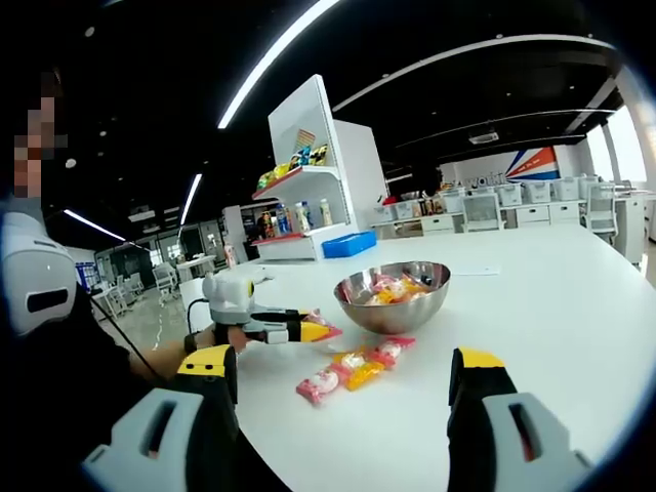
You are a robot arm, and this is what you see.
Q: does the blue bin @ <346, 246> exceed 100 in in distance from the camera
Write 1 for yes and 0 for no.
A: 0
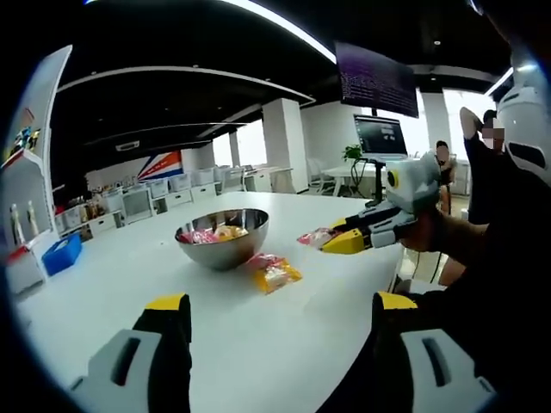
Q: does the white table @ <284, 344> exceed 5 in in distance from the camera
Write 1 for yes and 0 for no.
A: 1
